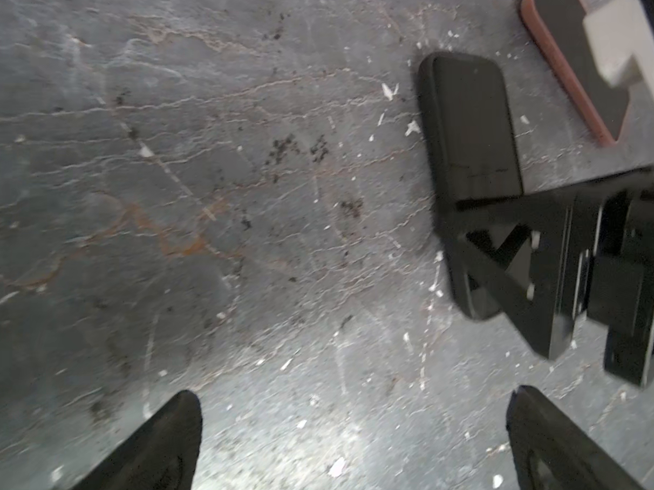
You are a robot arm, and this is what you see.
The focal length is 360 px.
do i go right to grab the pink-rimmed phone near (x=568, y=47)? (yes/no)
yes

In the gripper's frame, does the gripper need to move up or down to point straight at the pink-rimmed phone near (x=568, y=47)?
up

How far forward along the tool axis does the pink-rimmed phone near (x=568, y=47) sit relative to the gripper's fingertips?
roughly 263 mm

